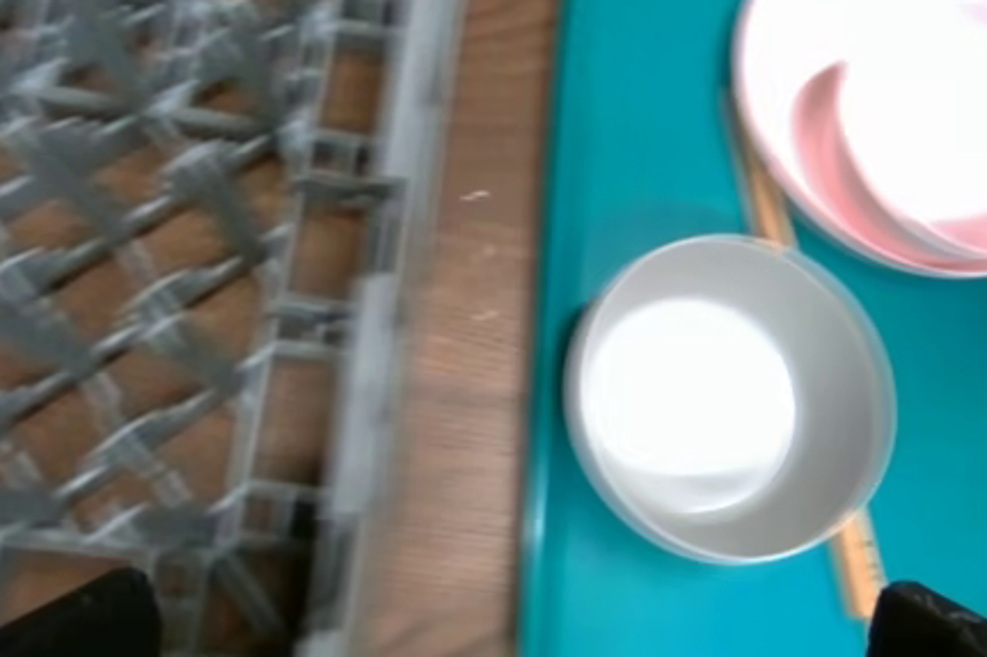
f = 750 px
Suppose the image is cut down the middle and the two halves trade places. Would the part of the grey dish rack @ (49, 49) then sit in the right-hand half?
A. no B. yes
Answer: B.
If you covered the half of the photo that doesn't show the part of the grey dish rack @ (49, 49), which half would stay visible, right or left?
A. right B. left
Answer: B.
